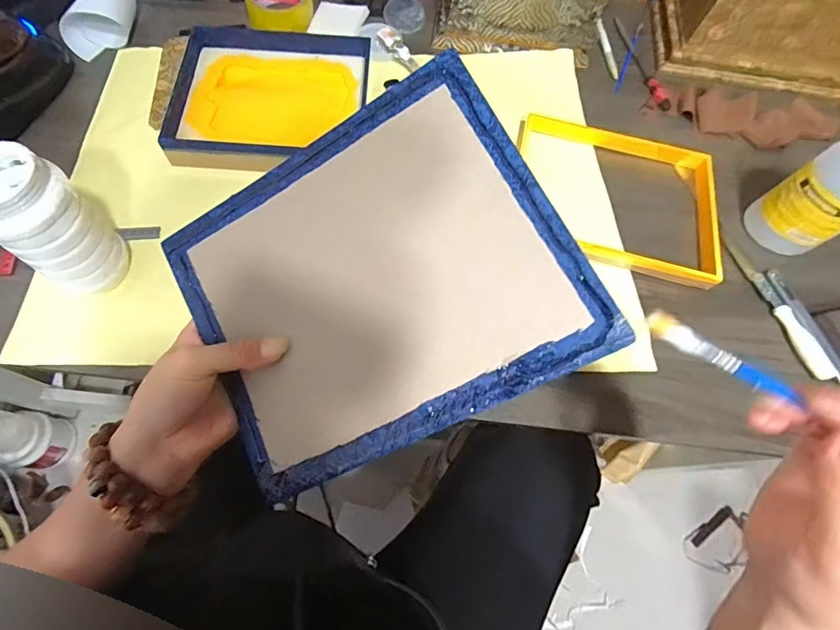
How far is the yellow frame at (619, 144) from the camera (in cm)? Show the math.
Edges: (517, 147), (716, 194)
True size ≈ 24.8 cm
Size in pixels = √((716 - 517)² + (194 - 147)²) = 204 px
Focal length ≈ 460 px
Distance from the camera = focal length · true size / size in pixels = 460 · 24.8 / 204 = 55.9 cm
